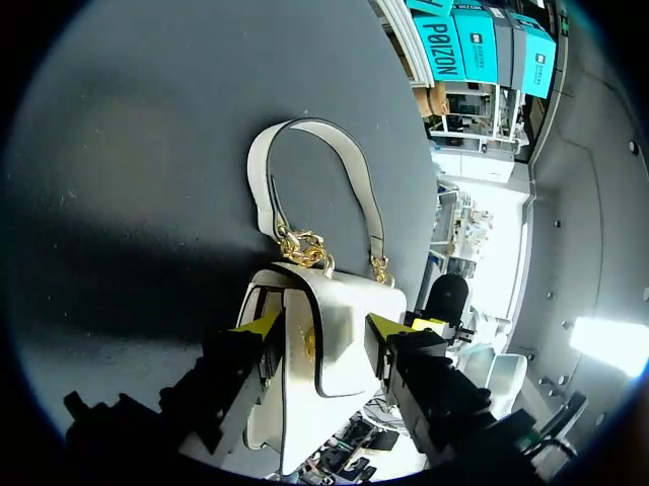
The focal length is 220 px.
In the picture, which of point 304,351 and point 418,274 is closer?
point 304,351

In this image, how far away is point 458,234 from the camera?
456.2 centimetres

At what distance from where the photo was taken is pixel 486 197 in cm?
427.5

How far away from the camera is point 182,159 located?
0.069m

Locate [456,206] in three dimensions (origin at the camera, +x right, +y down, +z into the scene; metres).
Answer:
(3.159, -0.833, 4.374)

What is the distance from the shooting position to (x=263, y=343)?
0.074 m

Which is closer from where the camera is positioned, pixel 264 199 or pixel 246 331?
pixel 246 331

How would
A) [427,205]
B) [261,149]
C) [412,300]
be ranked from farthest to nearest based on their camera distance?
1. [412,300]
2. [427,205]
3. [261,149]

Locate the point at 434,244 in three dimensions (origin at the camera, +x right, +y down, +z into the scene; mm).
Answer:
(2562, 83, 4531)

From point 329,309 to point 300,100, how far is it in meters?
0.123

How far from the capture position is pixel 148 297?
6.5cm

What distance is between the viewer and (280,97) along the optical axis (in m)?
0.102

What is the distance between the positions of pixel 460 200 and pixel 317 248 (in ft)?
18.826

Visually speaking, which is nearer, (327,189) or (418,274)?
(327,189)

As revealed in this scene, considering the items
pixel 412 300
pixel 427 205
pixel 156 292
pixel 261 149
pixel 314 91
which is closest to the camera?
pixel 156 292

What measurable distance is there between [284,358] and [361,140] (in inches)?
7.28

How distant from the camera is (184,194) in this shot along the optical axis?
0.074 meters

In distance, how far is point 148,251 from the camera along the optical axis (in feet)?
0.211

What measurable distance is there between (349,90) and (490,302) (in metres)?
5.466

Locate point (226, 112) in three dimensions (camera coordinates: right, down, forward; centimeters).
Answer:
(-4.5, -6.0, 8.0)

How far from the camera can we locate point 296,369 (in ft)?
0.294

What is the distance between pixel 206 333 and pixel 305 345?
5.2cm

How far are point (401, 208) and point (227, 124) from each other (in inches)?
11.23
